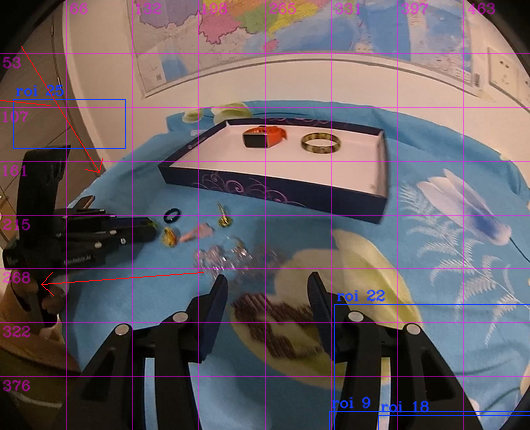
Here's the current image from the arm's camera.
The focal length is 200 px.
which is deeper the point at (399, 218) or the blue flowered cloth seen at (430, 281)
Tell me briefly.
Looks like the point at (399, 218).
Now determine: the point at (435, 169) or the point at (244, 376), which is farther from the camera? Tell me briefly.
The point at (435, 169).
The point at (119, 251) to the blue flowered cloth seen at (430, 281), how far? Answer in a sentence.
They're about 31.5 cm apart.
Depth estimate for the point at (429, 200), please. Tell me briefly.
Maybe 17.6 cm.
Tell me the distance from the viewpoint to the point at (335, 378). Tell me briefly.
9.2 cm, roughly.
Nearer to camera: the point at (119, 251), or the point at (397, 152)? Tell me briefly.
The point at (119, 251), by the look of it.
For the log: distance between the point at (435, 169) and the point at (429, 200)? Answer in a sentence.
It comes to 8.6 cm.
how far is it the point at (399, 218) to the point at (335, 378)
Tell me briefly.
About 15.3 cm.
